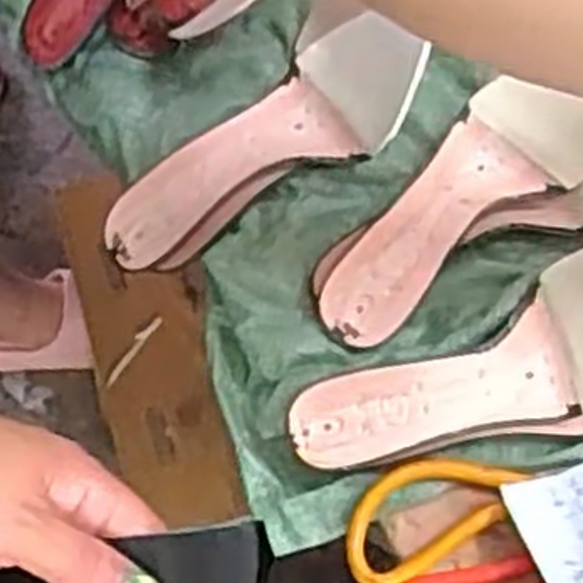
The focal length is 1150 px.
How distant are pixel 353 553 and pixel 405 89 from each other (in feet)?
0.81

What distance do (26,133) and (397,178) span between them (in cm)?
96.7

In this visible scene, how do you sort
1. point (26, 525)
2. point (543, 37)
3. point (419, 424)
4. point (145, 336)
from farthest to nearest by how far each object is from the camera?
point (145, 336) > point (419, 424) > point (543, 37) > point (26, 525)

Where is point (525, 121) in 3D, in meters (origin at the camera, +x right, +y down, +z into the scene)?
(0.129, -0.093, 0.639)

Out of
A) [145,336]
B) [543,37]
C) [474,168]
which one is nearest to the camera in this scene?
[543,37]

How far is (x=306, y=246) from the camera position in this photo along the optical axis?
64.2 centimetres

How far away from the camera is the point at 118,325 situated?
94.5cm

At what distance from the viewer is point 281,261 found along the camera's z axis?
0.64 meters

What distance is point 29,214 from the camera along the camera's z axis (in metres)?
1.46

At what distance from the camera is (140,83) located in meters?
0.70

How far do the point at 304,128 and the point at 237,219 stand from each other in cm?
6.6

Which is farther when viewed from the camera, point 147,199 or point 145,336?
point 145,336

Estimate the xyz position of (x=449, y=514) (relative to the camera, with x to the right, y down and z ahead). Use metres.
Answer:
(0.082, 0.116, 0.586)

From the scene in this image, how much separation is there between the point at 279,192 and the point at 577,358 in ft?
0.62

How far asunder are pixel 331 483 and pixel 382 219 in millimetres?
144

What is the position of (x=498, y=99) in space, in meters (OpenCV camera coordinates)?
(0.115, -0.106, 0.643)

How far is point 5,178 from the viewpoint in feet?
4.92

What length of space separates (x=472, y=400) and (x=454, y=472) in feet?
0.13

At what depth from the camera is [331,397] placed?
0.59m

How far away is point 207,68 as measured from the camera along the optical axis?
702 millimetres

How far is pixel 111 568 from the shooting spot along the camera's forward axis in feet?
1.35
